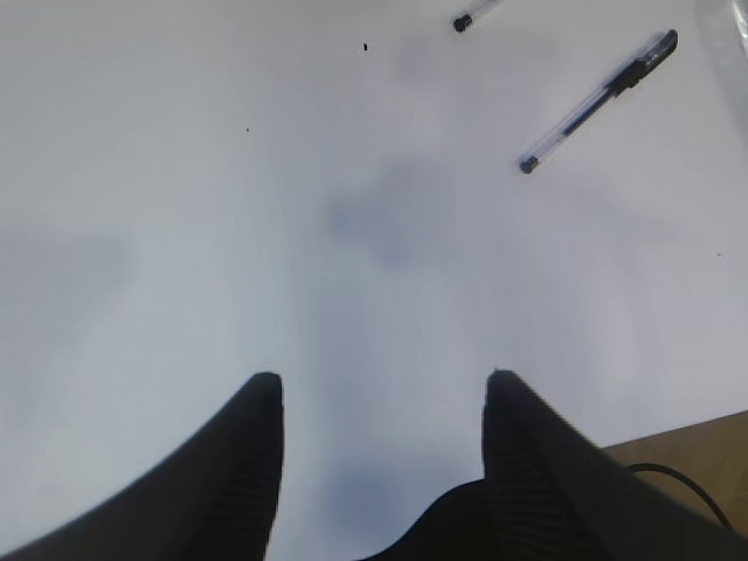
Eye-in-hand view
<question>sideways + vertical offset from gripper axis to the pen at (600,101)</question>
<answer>About 144 mm to the right and 35 mm up.</answer>
